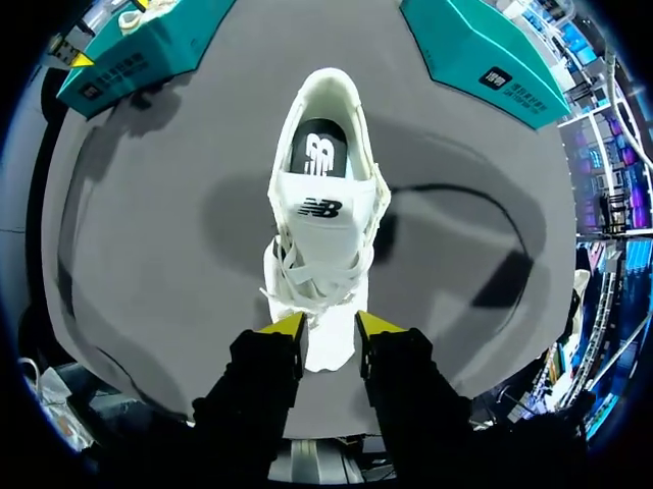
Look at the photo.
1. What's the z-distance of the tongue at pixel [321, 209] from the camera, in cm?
Roughly 12.9 cm from the viewpoint.
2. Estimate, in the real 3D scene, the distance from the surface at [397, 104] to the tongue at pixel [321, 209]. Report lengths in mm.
Straight line: 249 mm.
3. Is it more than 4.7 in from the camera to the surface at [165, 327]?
yes
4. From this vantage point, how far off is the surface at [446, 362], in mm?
Close to 267 mm.
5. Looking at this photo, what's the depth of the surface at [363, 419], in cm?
24.8 cm or so.
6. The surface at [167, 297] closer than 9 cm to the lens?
no
